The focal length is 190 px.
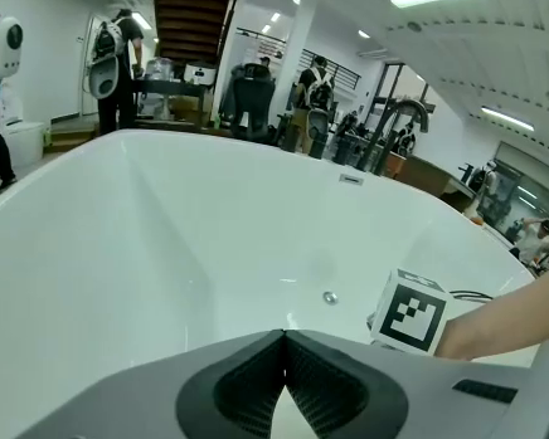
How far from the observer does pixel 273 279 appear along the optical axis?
2.218 feet

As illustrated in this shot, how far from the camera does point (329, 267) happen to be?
75.9 cm

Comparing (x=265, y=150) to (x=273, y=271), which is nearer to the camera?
(x=265, y=150)

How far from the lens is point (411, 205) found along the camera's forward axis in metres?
0.81

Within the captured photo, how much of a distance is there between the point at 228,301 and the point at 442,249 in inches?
41.27

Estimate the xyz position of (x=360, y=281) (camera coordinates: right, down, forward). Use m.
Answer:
(0.415, 0.292, 0.833)

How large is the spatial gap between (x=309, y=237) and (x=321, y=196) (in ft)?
0.49

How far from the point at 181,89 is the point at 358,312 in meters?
2.62

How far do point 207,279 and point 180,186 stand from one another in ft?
1.00

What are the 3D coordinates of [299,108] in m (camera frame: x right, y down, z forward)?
(0.315, -1.481, 2.370)

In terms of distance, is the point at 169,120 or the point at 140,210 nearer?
the point at 140,210

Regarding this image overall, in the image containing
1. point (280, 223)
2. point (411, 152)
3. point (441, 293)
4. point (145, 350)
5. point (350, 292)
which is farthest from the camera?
point (411, 152)

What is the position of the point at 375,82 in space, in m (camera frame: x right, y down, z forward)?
(4.399, -6.229, 7.000)

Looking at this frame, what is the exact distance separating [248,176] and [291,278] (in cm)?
41.1

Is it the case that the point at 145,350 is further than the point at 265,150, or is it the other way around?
the point at 265,150

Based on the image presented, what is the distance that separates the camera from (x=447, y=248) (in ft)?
2.50

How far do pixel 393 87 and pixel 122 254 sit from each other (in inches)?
371.80

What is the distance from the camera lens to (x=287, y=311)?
1.970ft

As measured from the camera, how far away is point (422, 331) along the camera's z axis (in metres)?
0.14

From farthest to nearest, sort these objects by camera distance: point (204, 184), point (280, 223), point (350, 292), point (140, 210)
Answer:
1. point (350, 292)
2. point (280, 223)
3. point (204, 184)
4. point (140, 210)

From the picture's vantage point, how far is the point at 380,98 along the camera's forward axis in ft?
22.62

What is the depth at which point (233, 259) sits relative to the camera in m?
0.60

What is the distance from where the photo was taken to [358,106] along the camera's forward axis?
25.249 ft
